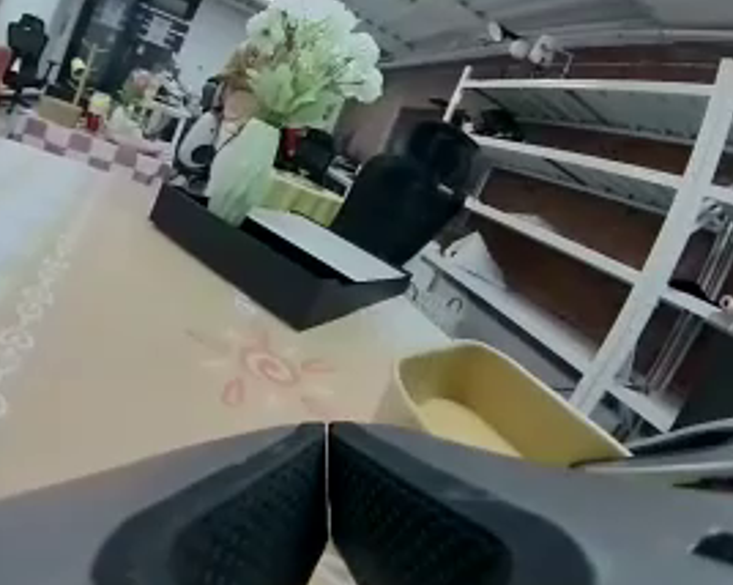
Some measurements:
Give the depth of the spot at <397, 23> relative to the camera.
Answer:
4.36 m
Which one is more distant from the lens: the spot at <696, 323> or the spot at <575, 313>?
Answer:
the spot at <575, 313>
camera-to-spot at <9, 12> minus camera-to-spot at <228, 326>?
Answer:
2.52 m
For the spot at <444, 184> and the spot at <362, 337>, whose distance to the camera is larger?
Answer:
the spot at <444, 184>
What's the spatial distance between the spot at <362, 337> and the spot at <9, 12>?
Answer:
5.38 m
